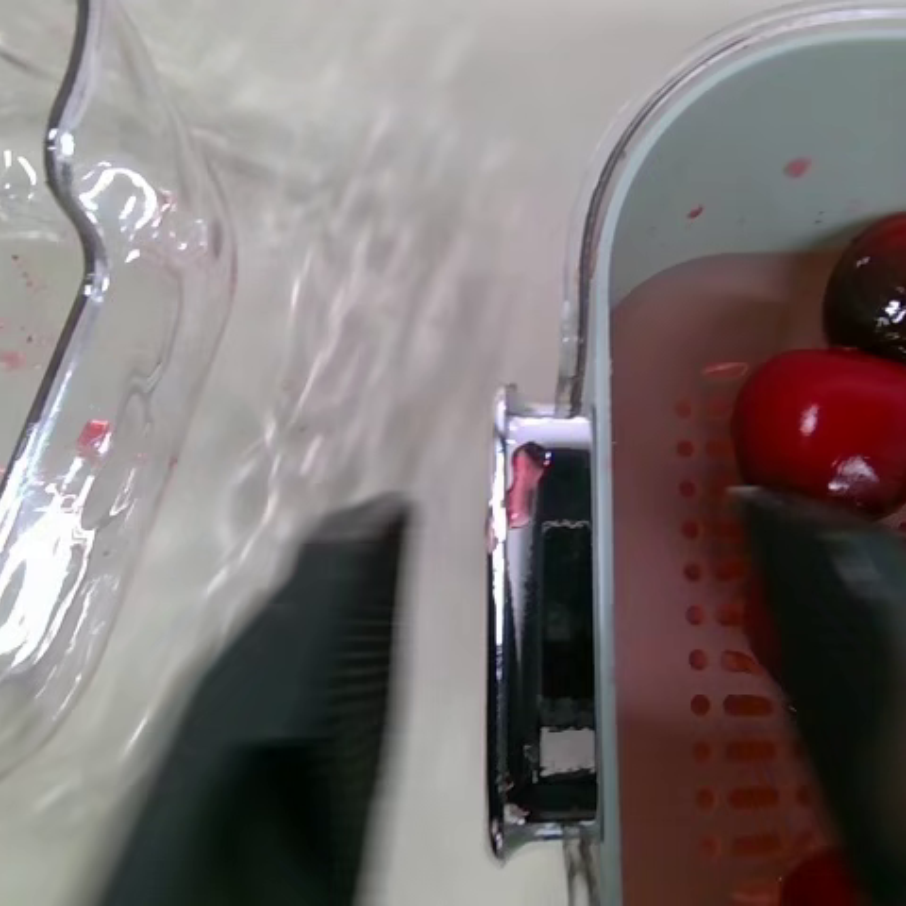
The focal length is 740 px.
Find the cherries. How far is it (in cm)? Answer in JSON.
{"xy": [850, 425], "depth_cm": 11.5}
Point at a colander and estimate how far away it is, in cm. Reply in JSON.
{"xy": [701, 642], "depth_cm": 12.5}
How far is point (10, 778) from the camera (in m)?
0.138
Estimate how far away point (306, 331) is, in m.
0.155
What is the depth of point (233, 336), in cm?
15.4
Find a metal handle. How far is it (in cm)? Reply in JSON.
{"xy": [538, 661], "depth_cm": 8.1}
